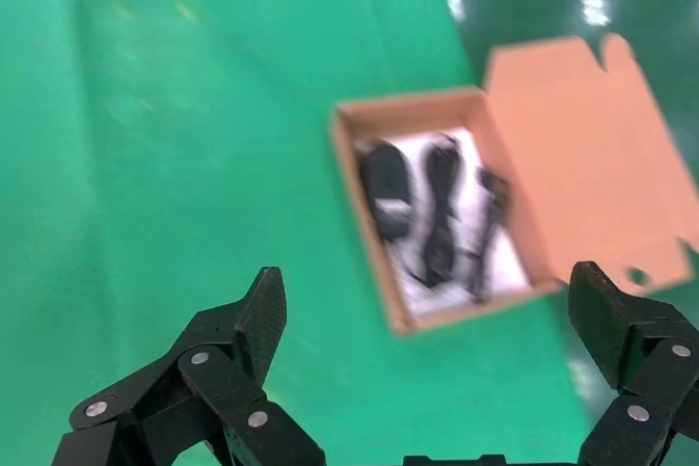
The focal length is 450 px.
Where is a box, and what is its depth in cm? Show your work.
Pixel: (561, 116)
Opposite edges: (488, 70), (559, 286)
Apparent size = sqrt((559 - 488)^2 + (286 - 70)^2) = 227 px
Actual size ≈ 26.3 cm
Distance = focal length * actual size / apparent size = 450 * 26.3 / 227 = 52.1 cm
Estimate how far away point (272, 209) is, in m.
0.459
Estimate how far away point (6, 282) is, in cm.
36.9
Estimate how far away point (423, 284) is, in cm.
47.5
